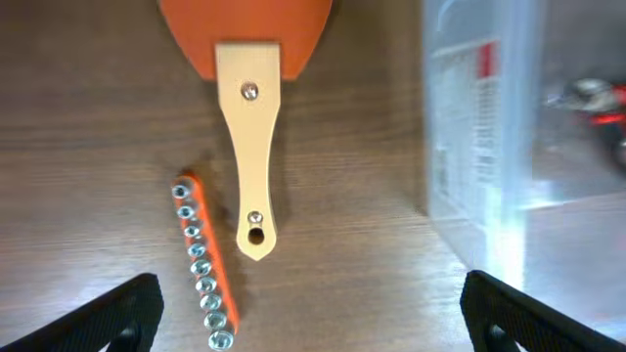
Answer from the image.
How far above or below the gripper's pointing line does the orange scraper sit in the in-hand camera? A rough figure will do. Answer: 6cm up
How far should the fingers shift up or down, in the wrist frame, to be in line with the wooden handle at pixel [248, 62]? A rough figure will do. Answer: 5cm up
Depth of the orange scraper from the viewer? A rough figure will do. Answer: about 17cm
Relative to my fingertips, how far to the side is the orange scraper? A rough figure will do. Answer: 4cm to the left
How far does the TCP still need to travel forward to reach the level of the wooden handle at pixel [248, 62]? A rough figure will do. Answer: about 11cm
